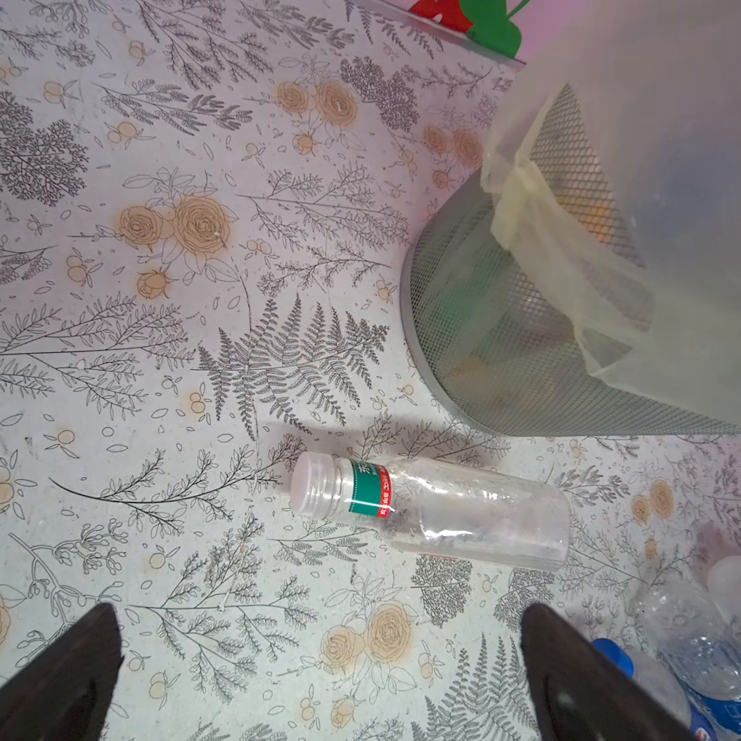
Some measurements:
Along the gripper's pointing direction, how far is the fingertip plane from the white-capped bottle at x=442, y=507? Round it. 14 centimeters
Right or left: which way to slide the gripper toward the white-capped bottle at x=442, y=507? right
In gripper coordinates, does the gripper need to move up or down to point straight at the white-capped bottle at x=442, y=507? down
